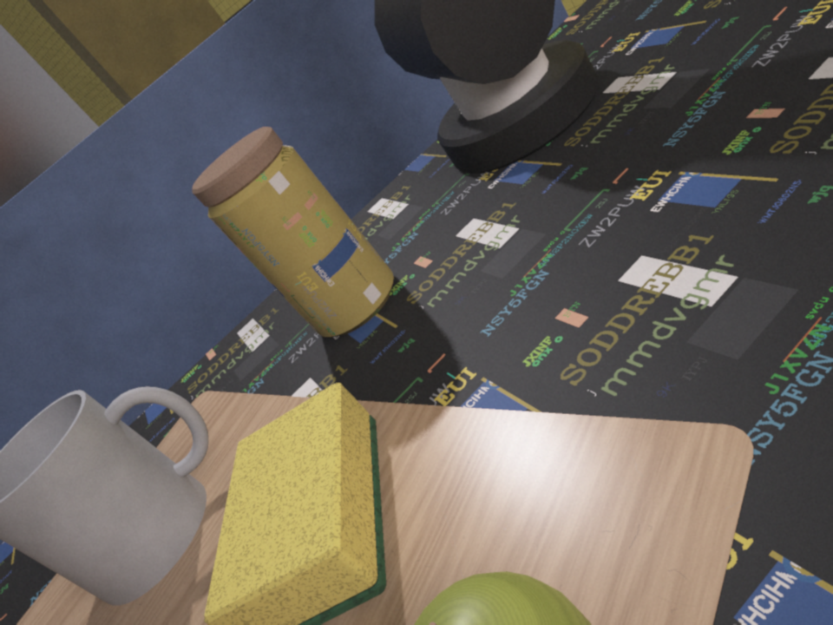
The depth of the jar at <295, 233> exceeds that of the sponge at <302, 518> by 13.2 cm.
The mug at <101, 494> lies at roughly 36.6 cm from the camera.
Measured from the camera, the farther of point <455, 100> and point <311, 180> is point <455, 100>.
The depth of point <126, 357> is 78.0 cm.
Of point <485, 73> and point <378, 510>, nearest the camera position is point <378, 510>.
